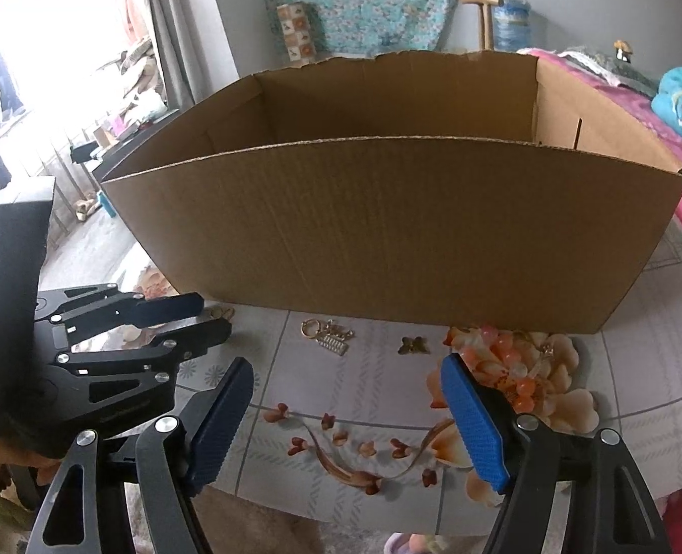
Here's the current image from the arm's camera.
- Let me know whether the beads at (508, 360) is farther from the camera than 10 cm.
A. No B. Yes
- B.
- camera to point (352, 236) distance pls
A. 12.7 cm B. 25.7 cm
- A.
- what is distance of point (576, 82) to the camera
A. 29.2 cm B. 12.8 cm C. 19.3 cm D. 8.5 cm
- B.
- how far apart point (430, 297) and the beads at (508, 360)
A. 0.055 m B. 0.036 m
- A.
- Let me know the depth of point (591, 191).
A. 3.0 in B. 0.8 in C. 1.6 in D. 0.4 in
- A.
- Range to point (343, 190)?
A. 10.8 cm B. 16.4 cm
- A.
